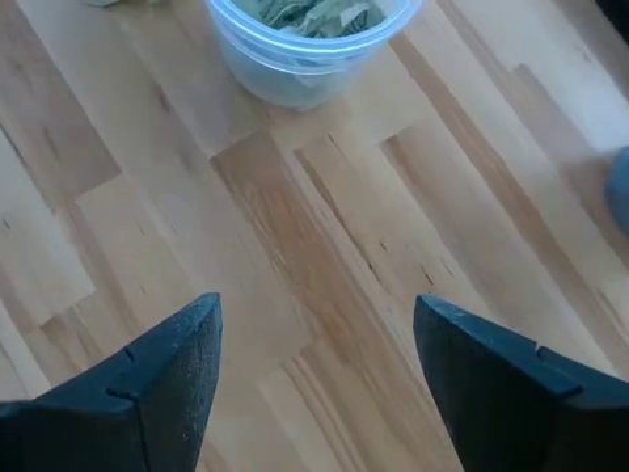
**is the cup at 311,47 further away than 10 cm from cam**
Yes.

**Which of these is closer to the viewer: the spot at pixel 585,138 or the spot at pixel 122,317?**
It looks like the spot at pixel 122,317 is nearer.

**In this picture, how far from the camera is the spot at pixel 569,311 (centimeters)?**
Approximately 26.2 cm.

**How far away does the spot at pixel 406,32 sit from the point where this was shot (centimeters)?**
Roughly 27.2 cm.

